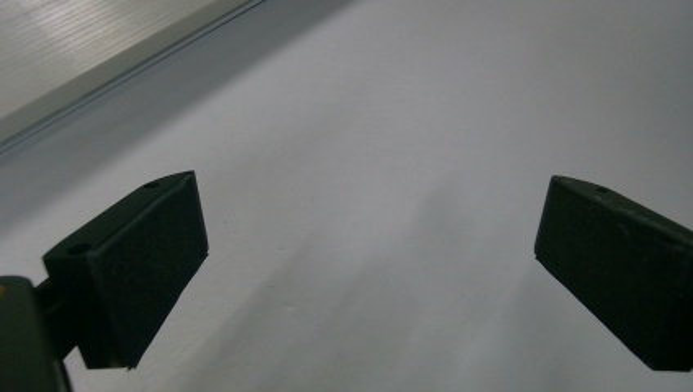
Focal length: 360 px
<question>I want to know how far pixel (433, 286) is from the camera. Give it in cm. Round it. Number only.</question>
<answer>13</answer>
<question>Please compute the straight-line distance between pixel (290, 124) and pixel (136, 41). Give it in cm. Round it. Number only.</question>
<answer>9</answer>
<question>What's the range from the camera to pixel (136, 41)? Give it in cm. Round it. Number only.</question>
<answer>18</answer>
